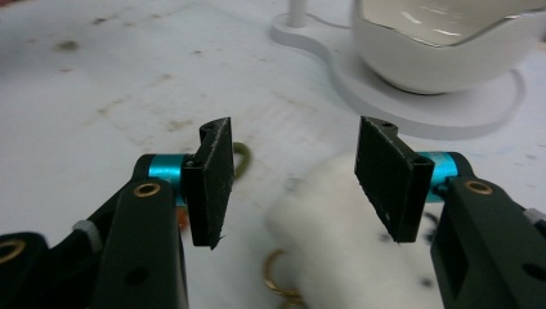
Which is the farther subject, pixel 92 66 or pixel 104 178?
pixel 92 66

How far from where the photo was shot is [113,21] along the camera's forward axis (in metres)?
0.367

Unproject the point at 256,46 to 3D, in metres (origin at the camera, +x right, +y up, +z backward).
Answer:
(-0.018, 0.121, -0.316)

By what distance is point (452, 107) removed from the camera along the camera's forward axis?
22.4cm

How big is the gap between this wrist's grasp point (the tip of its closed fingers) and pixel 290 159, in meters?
0.097

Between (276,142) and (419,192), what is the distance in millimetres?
147

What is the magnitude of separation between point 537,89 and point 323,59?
7.83 inches

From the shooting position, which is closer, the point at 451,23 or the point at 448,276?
the point at 448,276

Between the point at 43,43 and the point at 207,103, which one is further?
the point at 43,43

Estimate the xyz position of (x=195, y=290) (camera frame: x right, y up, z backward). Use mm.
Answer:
(-42, -74, -151)

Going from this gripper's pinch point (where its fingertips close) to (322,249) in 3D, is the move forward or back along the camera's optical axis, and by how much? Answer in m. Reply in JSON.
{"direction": "forward", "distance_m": 0.021}

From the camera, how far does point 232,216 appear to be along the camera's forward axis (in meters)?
0.179

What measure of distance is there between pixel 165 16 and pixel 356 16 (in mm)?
274

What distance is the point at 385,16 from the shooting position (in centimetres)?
24.3

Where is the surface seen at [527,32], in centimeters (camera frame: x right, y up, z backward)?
(15.6, 7.4, -17.1)

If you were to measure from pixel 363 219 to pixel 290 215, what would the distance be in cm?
3.8

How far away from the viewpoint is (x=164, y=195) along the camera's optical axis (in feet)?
0.236

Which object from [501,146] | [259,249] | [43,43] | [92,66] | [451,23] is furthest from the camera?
[43,43]

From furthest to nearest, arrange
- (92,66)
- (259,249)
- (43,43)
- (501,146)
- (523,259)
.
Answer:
(43,43)
(92,66)
(501,146)
(259,249)
(523,259)

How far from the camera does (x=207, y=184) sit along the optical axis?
0.270 feet

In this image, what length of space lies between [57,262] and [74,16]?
17.57 inches

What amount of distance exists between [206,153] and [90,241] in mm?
37

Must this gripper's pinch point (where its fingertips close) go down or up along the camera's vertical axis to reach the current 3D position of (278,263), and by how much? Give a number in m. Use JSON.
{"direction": "down", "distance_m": 0.056}

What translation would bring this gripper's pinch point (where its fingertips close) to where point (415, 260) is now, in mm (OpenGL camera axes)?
(61, -46, -24)

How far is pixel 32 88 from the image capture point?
0.899 feet

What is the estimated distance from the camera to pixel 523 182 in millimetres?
192

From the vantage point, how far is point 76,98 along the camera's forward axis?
0.860 feet
